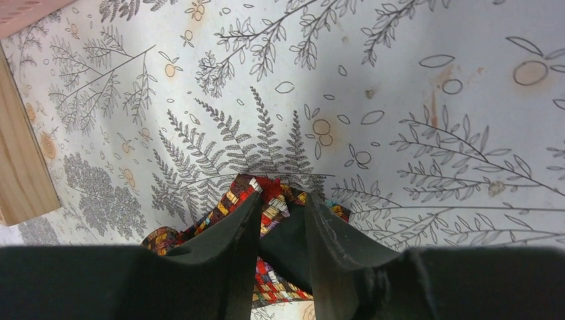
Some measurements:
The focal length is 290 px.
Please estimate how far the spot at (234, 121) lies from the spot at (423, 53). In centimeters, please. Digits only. 10.0
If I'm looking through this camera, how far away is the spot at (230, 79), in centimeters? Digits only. 15.7
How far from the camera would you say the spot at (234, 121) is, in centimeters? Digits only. 16.4
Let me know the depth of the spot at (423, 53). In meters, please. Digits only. 0.108
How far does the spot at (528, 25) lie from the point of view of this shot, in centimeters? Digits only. 9.1
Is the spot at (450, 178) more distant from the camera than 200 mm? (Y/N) N
